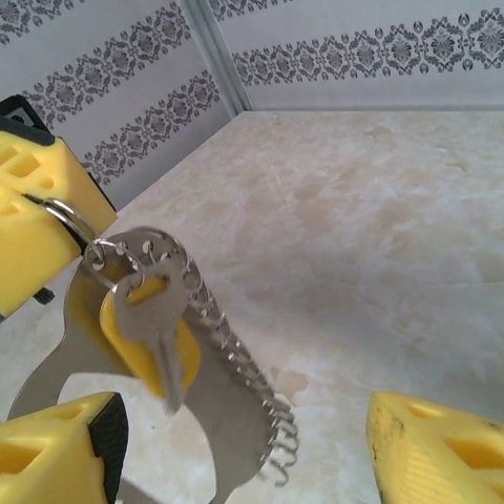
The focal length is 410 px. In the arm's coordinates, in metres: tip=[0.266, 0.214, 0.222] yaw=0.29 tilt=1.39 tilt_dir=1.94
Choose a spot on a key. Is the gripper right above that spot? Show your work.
Key: pixel (161, 352)
Where the gripper would land: below the image
Error right in the image ≈ -0.033 m
Error up in the image ≈ 0.034 m
Image right, in the arm's axes = (cos(yaw), sin(yaw)) = (cos(0.29), sin(0.29)) = (0.958, 0.286)
Image up, in the arm's axes = (-sin(yaw), cos(yaw)) = (-0.286, 0.958)
Move = error right × image right + error up × image up = -0.033 × (0.958, 0.286) + 0.034 × (-0.286, 0.958) = (-0.041, 0.023) m
Target = tip + move = (0.266, 0.214) + (-0.041, 0.023) = (0.225, 0.237) m
Length of the move = √((-0.041)² + 0.023²) = 0.047 m
Lined up (within 0.02 m)? 0.047 ≥ 0.02, so no
